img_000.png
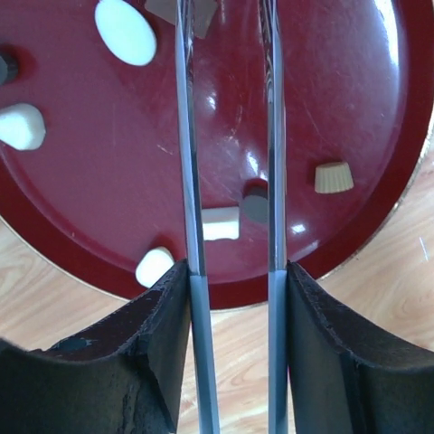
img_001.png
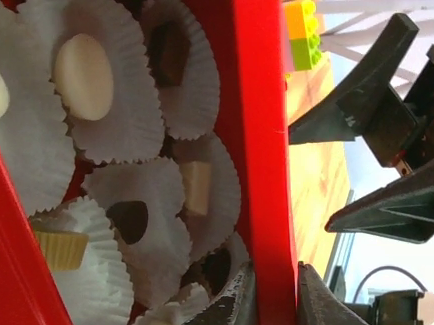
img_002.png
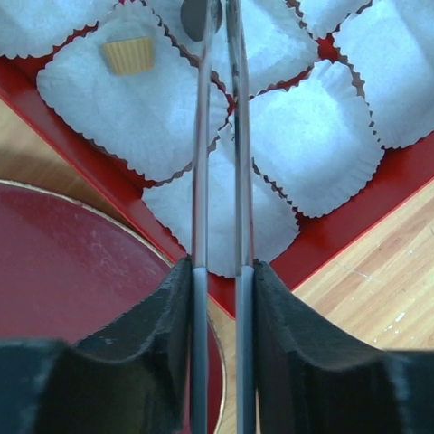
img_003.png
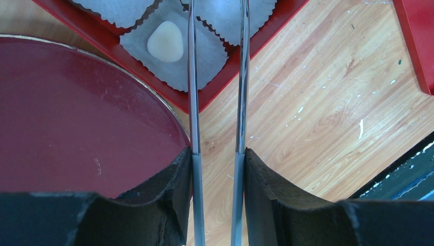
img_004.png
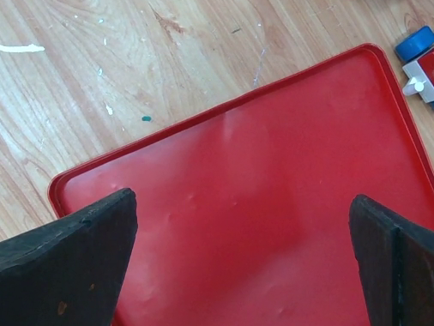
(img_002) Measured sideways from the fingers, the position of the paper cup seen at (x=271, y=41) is 1 inch to the right.
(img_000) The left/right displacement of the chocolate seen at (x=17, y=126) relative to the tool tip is 6 inches to the left.
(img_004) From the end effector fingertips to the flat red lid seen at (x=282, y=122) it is 5 inches.
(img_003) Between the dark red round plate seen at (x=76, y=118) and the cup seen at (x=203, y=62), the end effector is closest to the cup.
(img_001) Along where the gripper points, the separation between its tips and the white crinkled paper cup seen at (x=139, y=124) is 4 inches.
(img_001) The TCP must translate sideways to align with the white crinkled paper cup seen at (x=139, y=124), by 3 inches to the left.
